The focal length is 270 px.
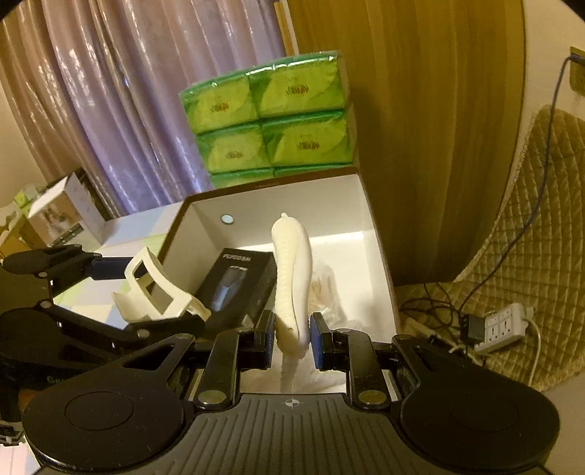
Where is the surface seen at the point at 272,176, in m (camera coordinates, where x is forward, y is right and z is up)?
(0.452, -0.031, 0.129)

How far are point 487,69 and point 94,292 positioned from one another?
942mm

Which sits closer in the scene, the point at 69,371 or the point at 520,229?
the point at 69,371

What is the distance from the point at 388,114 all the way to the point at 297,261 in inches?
17.33

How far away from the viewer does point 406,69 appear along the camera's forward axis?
38.6cm

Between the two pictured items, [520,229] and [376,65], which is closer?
[376,65]

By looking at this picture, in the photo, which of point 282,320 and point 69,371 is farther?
point 282,320

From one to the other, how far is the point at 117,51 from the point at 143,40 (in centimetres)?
14.6

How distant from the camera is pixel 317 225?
1.338 ft

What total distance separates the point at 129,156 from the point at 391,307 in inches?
62.98

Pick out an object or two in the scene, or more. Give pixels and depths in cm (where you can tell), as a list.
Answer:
- black shaver carton (237,285): 33.7 cm
- long white brush handle (293,263): 16.4 cm
- power strip (501,325): 44.7 cm
- clip (153,288): 19.1 cm
- quilted cushion (557,243)

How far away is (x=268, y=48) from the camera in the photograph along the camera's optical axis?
0.95 metres

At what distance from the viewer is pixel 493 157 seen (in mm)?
506

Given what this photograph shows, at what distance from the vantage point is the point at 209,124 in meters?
0.41

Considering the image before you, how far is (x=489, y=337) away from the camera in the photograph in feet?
1.56

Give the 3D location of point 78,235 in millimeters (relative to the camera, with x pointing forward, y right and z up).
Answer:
(519, -521, 42)

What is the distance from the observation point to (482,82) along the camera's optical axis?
380 millimetres

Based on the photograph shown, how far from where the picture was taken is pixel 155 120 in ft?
3.88
